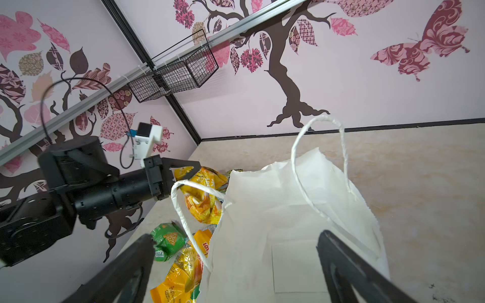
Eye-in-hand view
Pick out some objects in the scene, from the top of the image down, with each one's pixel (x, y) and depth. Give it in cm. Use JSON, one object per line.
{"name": "black wire basket", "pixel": [158, 91], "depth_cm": 81.7}
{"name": "green snack bag", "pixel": [169, 238], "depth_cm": 51.1}

